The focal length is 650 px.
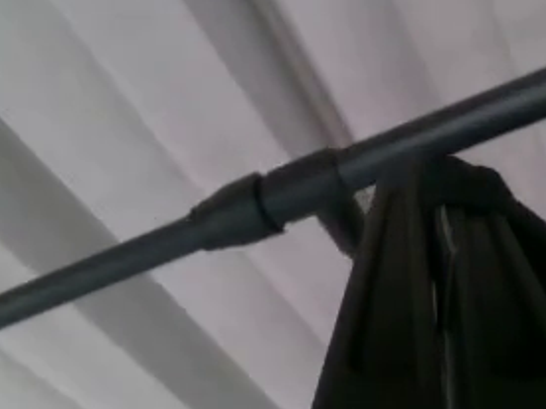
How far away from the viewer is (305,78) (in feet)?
2.375

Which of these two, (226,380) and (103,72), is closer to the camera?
(103,72)

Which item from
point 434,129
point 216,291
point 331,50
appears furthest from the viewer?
point 216,291

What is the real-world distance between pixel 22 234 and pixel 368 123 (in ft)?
1.510

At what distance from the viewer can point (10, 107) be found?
739 mm

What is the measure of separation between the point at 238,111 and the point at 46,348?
1.667ft

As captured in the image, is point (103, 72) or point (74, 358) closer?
point (103, 72)

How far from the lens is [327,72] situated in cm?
71.4

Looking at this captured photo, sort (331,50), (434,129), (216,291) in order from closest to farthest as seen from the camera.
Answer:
(434,129), (331,50), (216,291)

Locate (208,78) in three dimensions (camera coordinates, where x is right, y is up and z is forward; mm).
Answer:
(-66, 136, 710)

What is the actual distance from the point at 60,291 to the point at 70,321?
636mm

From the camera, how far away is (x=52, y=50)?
27.22 inches

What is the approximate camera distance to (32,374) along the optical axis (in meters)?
1.052

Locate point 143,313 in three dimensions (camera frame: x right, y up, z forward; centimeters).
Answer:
(-18.4, -16.0, 97.2)

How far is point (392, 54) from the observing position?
691 millimetres

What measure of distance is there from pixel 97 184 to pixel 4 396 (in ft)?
1.535

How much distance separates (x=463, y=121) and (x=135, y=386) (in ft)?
2.960

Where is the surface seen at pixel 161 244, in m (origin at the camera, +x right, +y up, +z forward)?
(-0.055, -0.021, 0.338)

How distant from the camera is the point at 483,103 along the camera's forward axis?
28.1cm

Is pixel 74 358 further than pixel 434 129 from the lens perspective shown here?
Yes

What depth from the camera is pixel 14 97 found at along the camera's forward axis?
729 millimetres

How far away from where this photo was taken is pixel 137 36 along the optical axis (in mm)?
677

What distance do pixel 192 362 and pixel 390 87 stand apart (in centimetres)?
57.3
